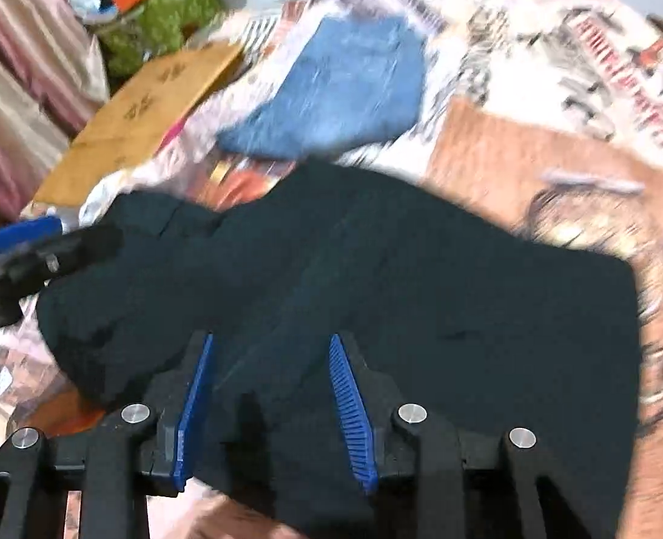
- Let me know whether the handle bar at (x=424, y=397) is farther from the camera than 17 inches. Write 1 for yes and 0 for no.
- No handle bar in view, so I can't say.
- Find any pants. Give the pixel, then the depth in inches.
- (x=402, y=287), 8 inches
